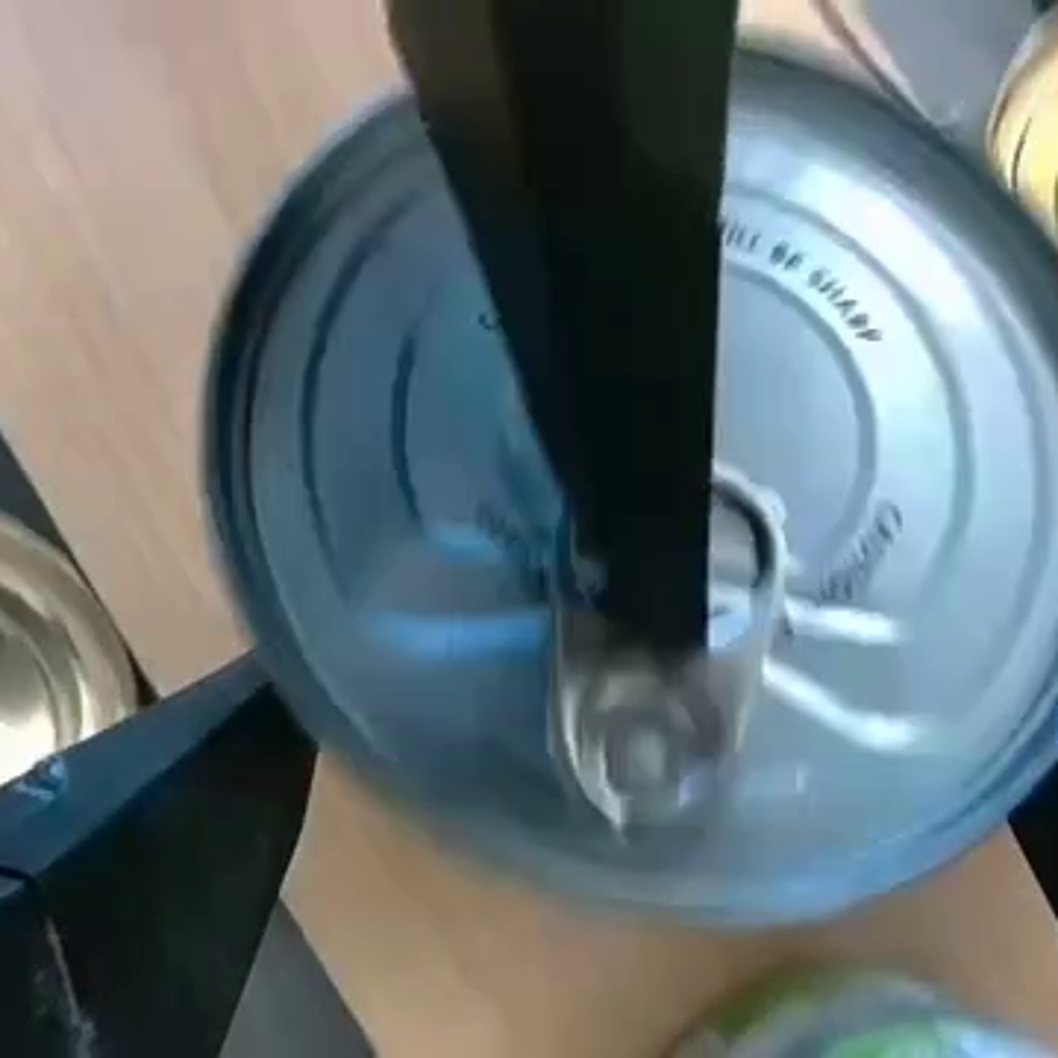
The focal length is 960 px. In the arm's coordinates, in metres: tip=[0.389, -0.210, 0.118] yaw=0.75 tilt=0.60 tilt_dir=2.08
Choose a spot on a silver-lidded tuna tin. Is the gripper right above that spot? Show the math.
Silver-lidded tuna tin: at (921, 401)
Spot straight below the gripper: (674, 693)
Gap right in the picture ~ 0.014 m
Gap up in the picture ~ 0.024 m
Picture right, in the arm's axes = (cos(yaw), sin(yaw)) = (cos(0.75), sin(0.75)) = (0.732, 0.682)
Picture up, in the arm's axes = (-sin(yaw), cos(yaw)) = (-0.682, 0.732)
Move = gap right * picture right + gap up * picture up = 0.014 * (0.732, 0.682) + 0.024 * (-0.682, 0.732) = (-0.006, 0.027) m
New position = tip + move = (0.389, -0.210) + (-0.006, 0.027) = (0.383, -0.183) m
Distance to move = sqrt((-0.006)**2 + 0.027**2) = 0.028 m
Lined up (within 0.02 m)? 0.028 >= 0.02, so no
